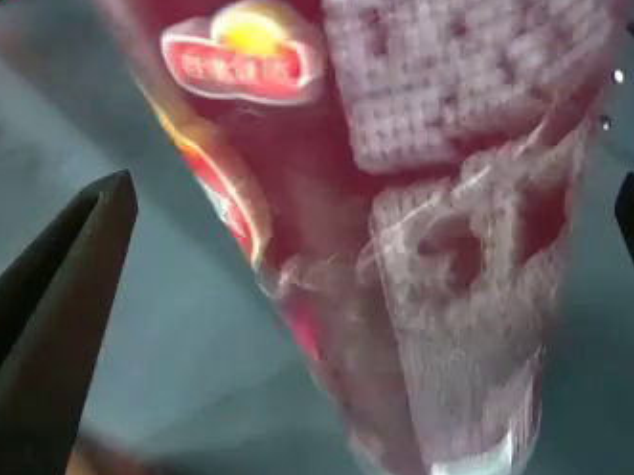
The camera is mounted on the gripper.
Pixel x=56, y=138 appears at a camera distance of 34 cm.
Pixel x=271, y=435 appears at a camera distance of 23 cm.
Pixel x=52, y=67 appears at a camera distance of 38 cm.
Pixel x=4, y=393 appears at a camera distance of 7 cm.
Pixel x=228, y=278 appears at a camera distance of 27 cm.
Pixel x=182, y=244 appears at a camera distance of 28 cm.
